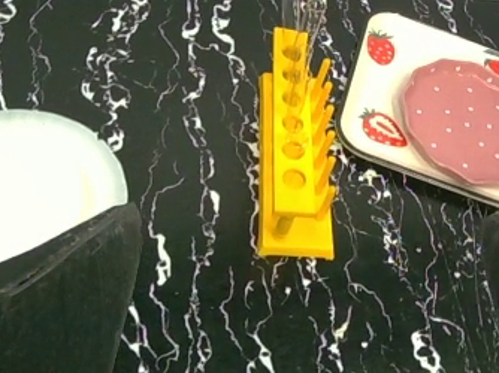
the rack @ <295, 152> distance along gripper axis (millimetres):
277
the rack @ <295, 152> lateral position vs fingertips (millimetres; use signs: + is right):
-26
